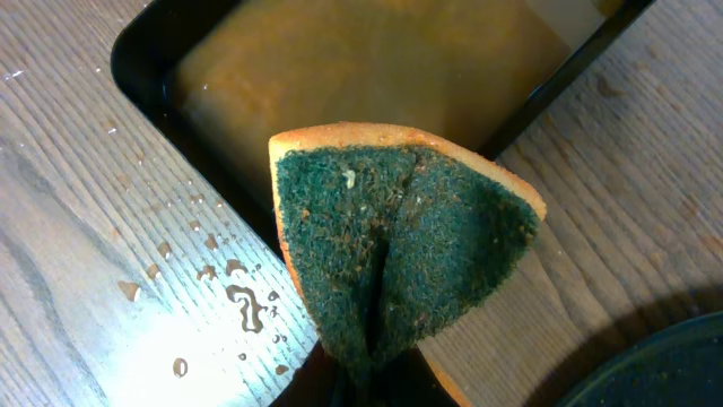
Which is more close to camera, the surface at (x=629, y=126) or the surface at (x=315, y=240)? The surface at (x=315, y=240), by the look of it.
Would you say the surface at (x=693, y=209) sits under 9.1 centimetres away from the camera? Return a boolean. false
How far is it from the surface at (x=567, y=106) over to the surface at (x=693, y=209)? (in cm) I'd say 9.7 centimetres.
